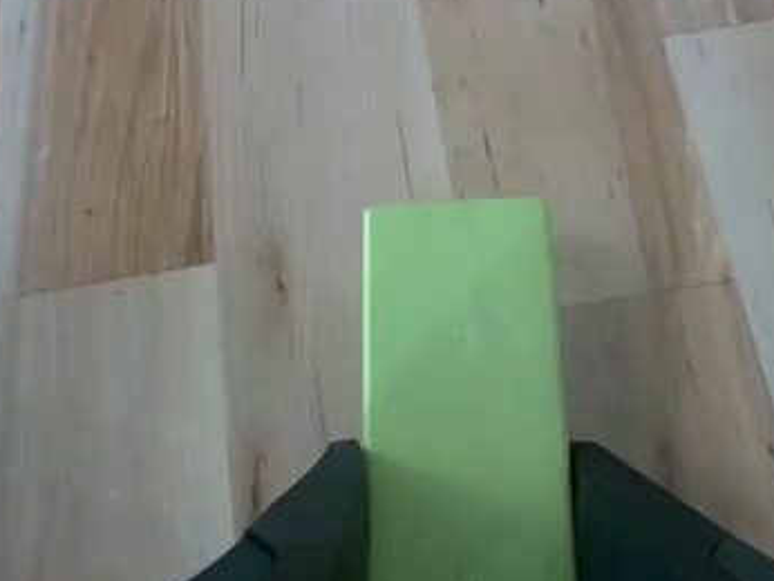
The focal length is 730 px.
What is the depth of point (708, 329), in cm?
11.5
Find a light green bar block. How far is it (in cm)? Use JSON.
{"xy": [468, 465], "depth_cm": 9.6}
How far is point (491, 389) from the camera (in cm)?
9.7
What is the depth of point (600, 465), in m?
0.097
